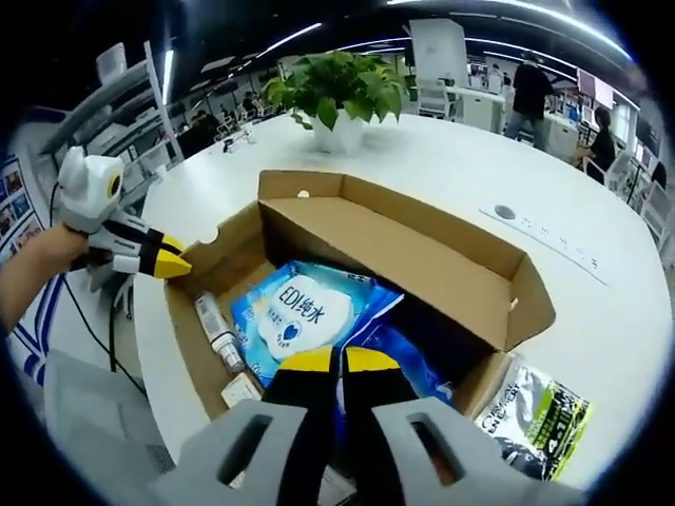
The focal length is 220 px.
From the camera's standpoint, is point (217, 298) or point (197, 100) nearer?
point (217, 298)

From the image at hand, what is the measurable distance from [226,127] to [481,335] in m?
6.118

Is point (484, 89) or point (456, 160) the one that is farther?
point (484, 89)

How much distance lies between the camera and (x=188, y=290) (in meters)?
0.233

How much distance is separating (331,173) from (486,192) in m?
0.298

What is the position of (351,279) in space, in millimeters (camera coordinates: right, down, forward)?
(10, 23, 165)

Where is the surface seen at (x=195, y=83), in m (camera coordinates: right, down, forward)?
(-3.945, -4.591, 3.880)

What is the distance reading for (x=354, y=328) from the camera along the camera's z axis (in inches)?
4.94

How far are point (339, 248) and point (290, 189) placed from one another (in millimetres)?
158

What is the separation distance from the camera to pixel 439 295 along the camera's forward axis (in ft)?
0.464

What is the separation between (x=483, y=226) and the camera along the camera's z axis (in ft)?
0.955

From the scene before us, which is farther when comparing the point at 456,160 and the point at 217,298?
the point at 456,160

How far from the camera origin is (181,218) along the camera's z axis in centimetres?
49.2

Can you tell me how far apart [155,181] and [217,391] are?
5.013ft

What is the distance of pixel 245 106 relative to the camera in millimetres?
4732

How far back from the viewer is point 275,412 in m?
0.053

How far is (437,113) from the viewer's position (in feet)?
8.051

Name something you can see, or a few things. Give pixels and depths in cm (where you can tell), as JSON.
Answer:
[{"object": "green-black packet", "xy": [533, 406]}, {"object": "potted plant", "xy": [338, 90], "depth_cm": 41.9}]
